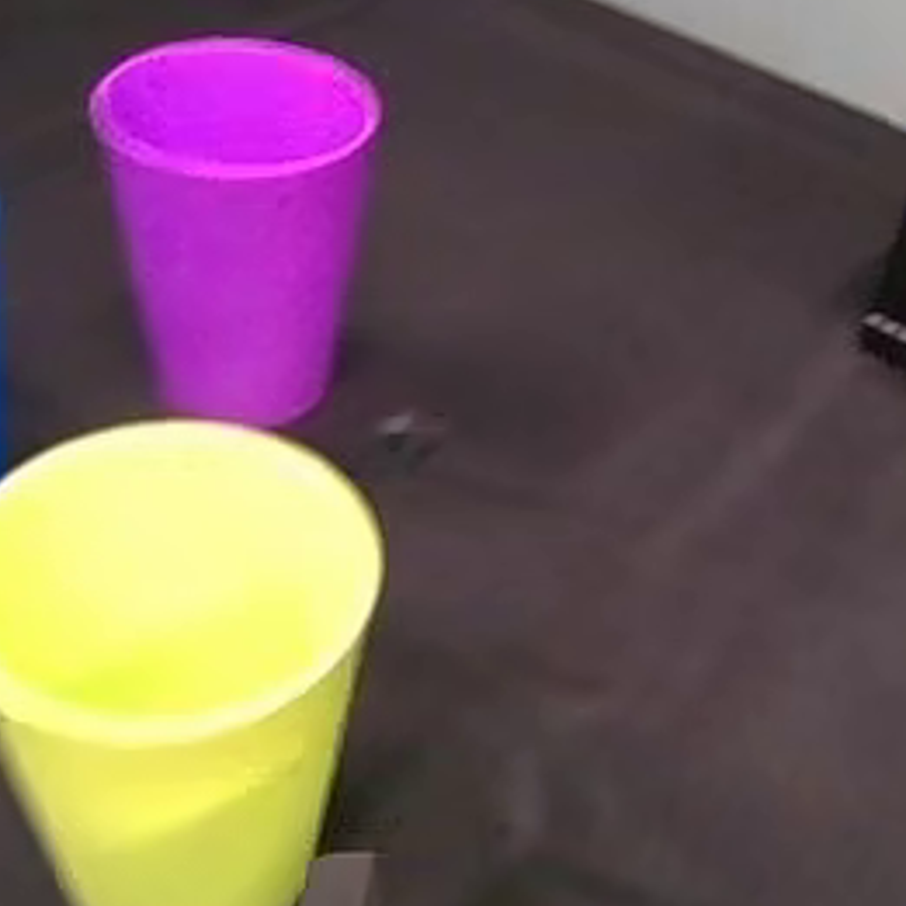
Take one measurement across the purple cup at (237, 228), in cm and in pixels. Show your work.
Real size ≈ 5.3 cm
Edges: (121, 213), (355, 245)
Size in pixels = √((355 - 121)² + (245 - 213)²) = 236 px
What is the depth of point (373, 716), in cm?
29.1
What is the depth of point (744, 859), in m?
0.277
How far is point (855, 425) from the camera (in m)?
0.392
